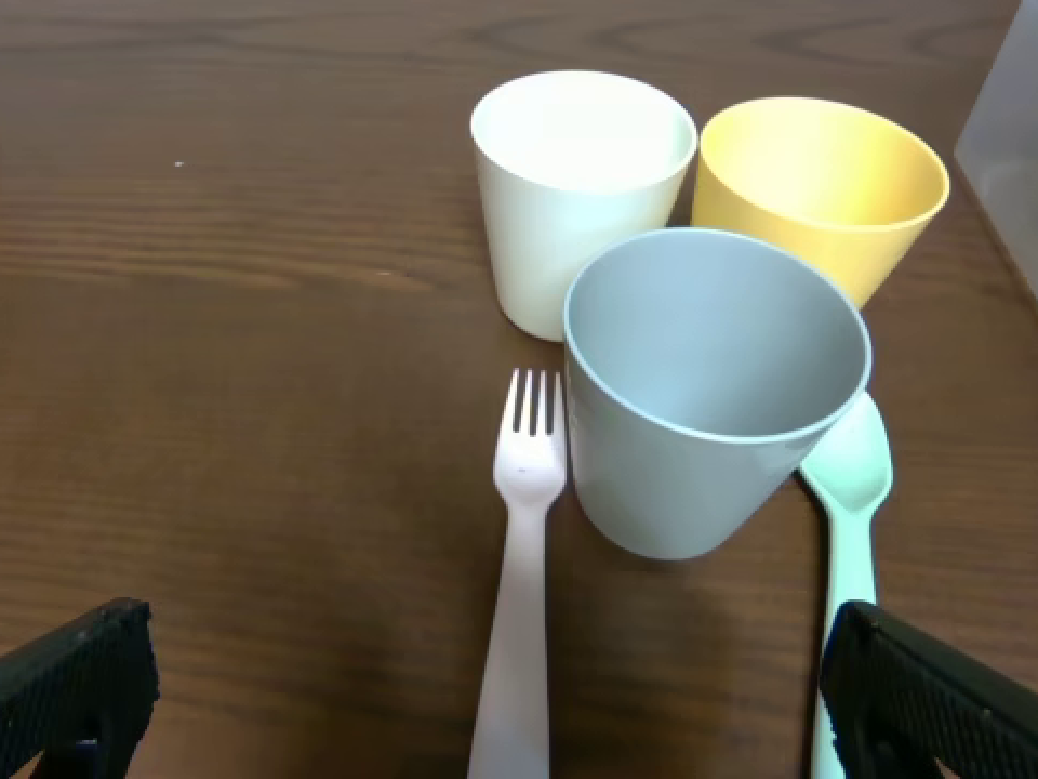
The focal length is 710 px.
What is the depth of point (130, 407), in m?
0.271
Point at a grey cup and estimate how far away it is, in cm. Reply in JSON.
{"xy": [716, 336], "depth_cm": 21.9}
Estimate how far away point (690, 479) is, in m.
0.175
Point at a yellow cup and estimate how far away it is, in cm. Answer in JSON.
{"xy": [822, 180], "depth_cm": 25.7}
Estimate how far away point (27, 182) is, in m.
0.368
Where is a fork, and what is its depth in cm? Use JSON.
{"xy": [533, 477], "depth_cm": 24.4}
